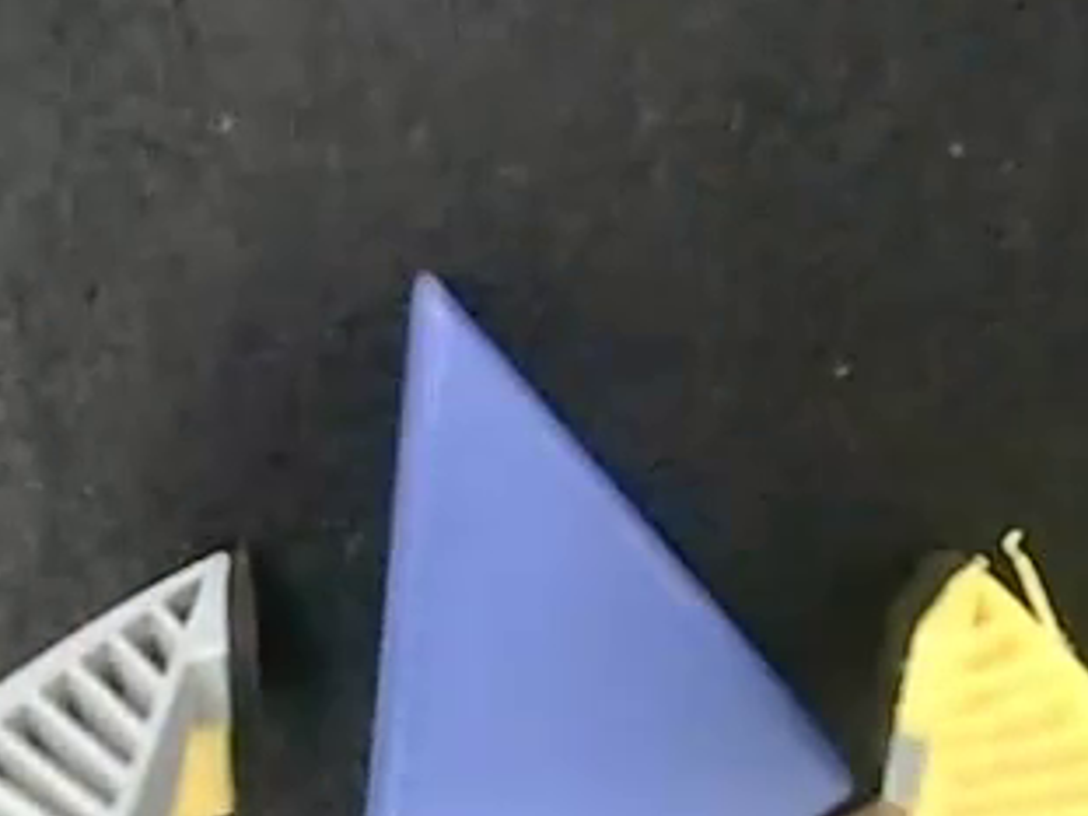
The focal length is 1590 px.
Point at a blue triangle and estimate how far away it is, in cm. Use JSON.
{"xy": [596, 751], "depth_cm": 11.2}
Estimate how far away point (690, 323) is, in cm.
10.7
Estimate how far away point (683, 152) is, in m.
0.103
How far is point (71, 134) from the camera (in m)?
0.102
